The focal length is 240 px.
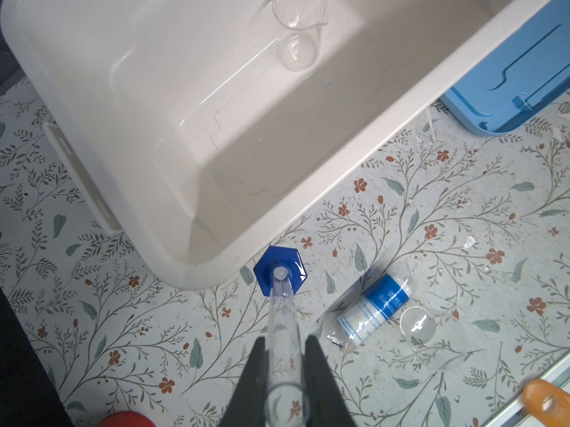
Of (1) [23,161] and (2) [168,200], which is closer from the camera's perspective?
(2) [168,200]

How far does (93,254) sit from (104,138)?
0.233 metres

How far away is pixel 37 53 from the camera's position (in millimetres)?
156

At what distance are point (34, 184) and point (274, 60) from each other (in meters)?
0.372

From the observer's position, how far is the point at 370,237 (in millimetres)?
290

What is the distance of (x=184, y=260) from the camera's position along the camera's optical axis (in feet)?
0.441

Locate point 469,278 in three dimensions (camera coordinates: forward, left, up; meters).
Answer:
(0.276, -0.213, -0.069)

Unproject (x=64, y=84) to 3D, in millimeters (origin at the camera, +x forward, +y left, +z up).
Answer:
(158, 146, 80)

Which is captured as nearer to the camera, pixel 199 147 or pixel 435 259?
pixel 435 259

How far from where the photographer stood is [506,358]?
26.4 centimetres

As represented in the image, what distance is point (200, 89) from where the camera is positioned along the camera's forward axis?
12.08 inches

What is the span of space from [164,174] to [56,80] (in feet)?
0.269

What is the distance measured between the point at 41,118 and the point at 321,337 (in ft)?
1.583

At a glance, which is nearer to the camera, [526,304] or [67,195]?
[526,304]

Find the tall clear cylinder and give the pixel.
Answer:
(281, 314)

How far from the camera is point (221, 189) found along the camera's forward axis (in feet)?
1.009

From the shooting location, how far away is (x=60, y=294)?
0.319 meters

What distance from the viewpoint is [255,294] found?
295 mm
